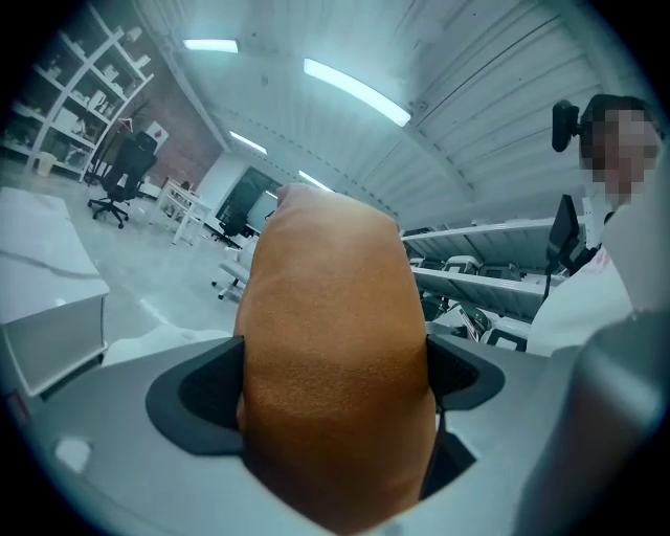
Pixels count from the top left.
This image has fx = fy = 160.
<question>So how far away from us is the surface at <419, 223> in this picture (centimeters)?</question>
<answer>306.6</answer>
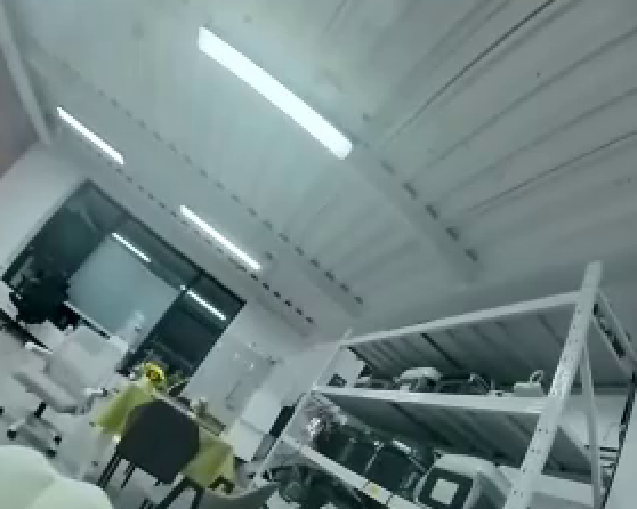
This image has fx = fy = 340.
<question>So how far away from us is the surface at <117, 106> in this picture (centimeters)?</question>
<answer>399.7</answer>
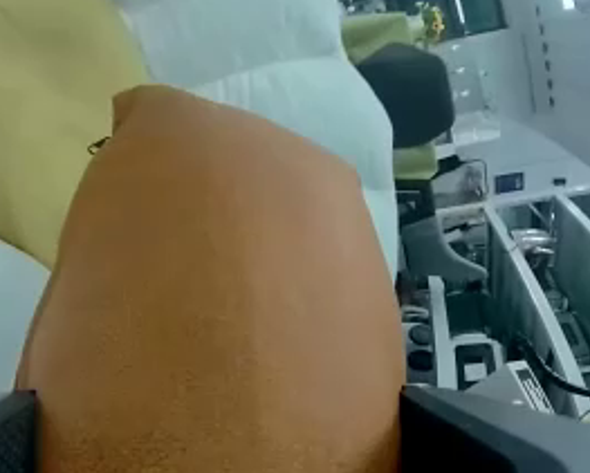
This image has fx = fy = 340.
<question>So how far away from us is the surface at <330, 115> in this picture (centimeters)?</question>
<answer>49.5</answer>
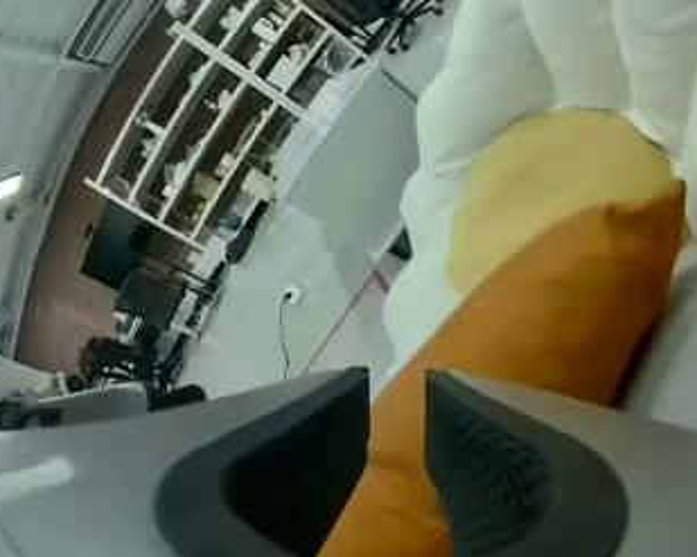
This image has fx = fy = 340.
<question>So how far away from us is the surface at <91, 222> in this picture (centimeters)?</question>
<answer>414.4</answer>
